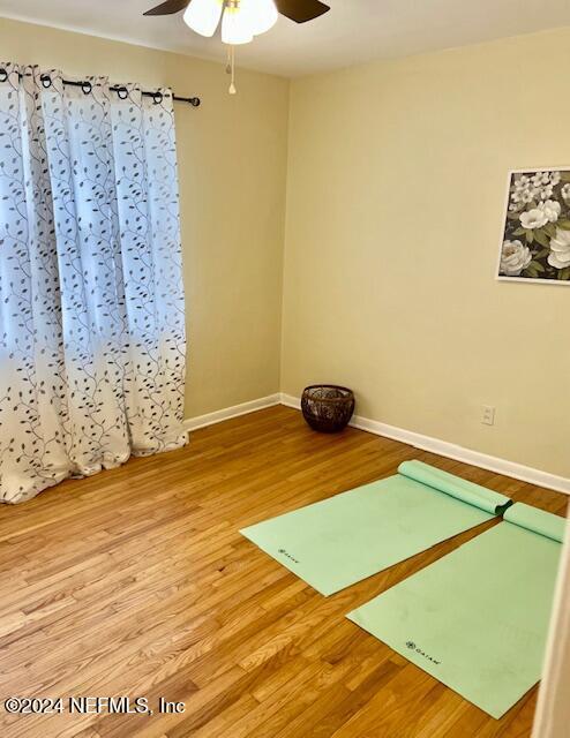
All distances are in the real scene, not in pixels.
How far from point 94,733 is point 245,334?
9.29ft

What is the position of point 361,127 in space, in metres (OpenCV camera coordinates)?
(0.50, -1.57, 3.66)

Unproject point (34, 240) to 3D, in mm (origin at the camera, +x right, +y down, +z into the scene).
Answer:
(-1250, -641, 2814)

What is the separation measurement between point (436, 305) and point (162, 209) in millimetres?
1749

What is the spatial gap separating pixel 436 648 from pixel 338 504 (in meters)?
1.03

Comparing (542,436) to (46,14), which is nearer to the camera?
(46,14)

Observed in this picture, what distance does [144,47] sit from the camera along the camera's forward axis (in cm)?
314

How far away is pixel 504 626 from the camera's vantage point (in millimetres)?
2090

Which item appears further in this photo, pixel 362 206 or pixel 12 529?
pixel 362 206

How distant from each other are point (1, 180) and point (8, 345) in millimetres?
786

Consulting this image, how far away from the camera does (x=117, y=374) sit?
3266 millimetres

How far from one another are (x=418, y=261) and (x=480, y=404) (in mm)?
960

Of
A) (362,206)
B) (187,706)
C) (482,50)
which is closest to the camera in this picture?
(187,706)

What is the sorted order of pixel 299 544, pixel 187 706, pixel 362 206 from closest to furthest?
1. pixel 187 706
2. pixel 299 544
3. pixel 362 206

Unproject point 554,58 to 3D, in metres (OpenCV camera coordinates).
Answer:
(1.34, -1.55, 2.82)

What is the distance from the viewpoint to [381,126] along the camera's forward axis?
3562mm

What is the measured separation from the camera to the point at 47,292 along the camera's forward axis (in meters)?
2.93

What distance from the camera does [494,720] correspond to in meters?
1.71

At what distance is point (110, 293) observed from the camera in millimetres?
3148

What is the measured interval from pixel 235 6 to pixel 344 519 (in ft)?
7.55

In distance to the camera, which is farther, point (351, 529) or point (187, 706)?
point (351, 529)

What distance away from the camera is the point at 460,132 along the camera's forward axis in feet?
10.6

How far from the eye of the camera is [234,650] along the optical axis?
1.94m
